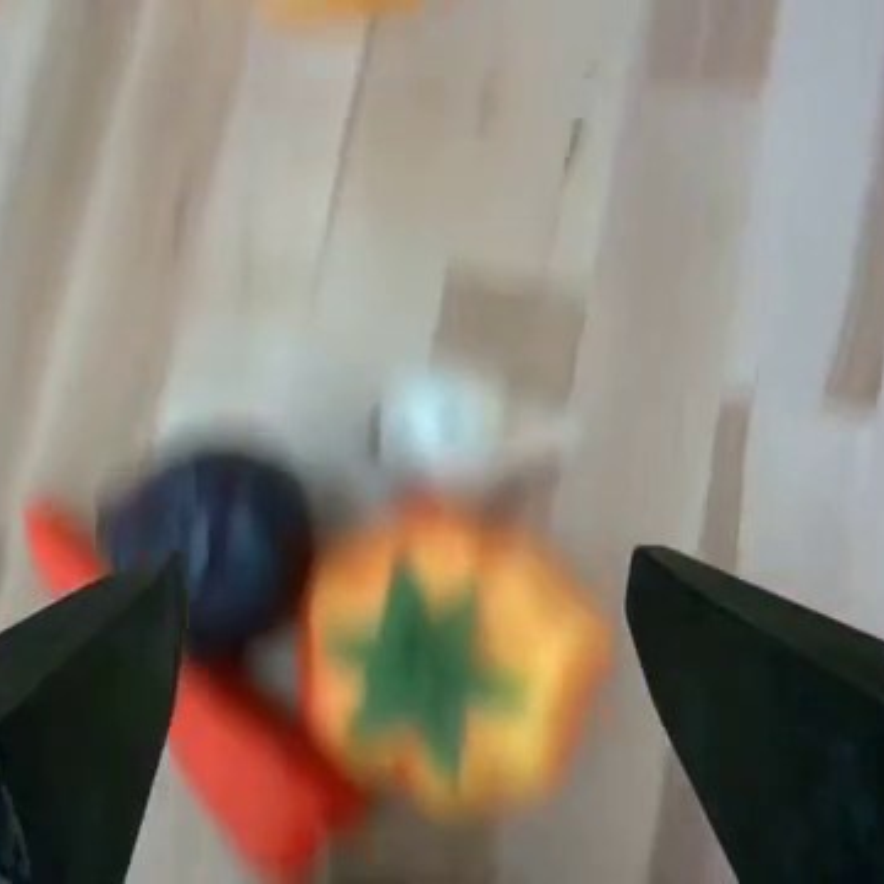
Depth-wise, along the approach, the purple toy at pixel (209,534) lies in front of the fingers by 8.7 centimetres.
The gap from the gripper tips to the pumpkin toy at pixel (448,661) is around 8.2 centimetres.
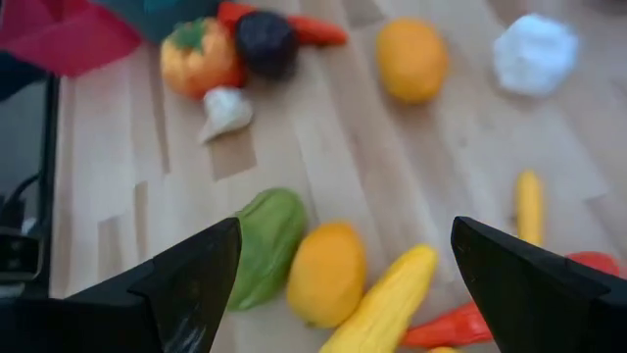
Depth-wise, along the approach, the yellow-orange fruit at pixel (326,273) lies in front of the fingers by 8.2 centimetres.
The gap from the gripper tips to the green pepper at pixel (265,244) is around 13.2 centimetres.
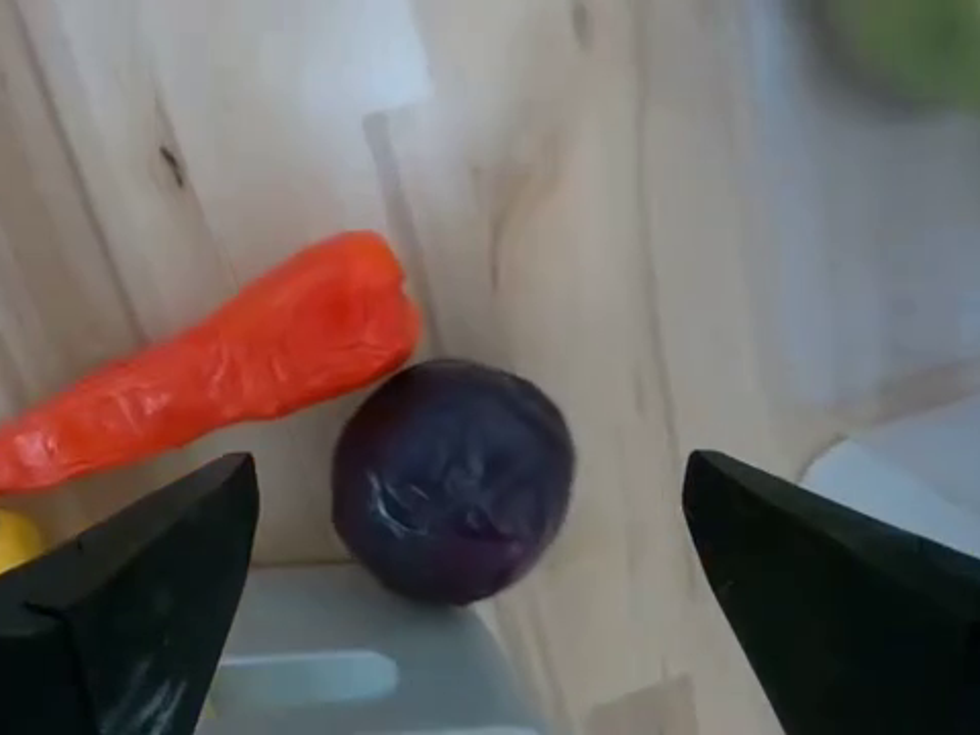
Depth-wise, along the approach, the dark purple round fruit at pixel (452,480) lies in front of the fingers by 3.7 centimetres.
The gap from the gripper tips to the orange carrot at pixel (176,368) is around 8.5 centimetres.
